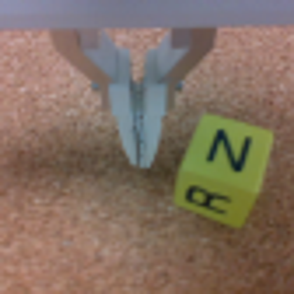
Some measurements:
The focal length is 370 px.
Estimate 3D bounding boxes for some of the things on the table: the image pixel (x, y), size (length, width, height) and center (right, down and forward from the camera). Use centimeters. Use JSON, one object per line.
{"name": "yellow letter cube", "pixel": [222, 173], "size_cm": [3.7, 3.4, 3.5], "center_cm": [3.6, 1.2, 17.5]}

